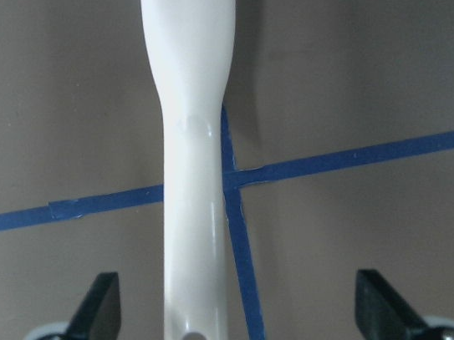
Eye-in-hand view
### In this picture, the brush handle @ (189, 149) is left of the gripper or right?
Left, judging by the image.

### Up-down offset from the TCP line to the brush handle @ (189, 149), per the wrist camera? Report lengths in cm.
Target offset 5.5 cm up.

